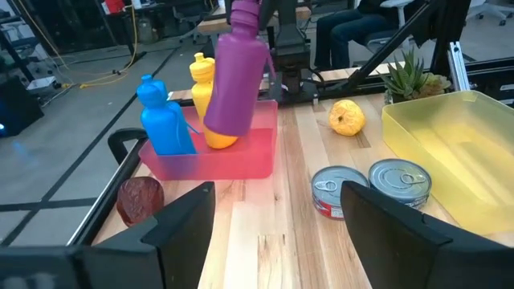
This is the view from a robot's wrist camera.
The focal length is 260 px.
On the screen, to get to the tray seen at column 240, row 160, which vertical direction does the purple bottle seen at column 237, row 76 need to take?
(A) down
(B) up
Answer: A
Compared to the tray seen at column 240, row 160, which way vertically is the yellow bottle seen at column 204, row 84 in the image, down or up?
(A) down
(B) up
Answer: B
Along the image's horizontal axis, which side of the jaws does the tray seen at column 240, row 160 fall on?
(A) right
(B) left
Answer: B
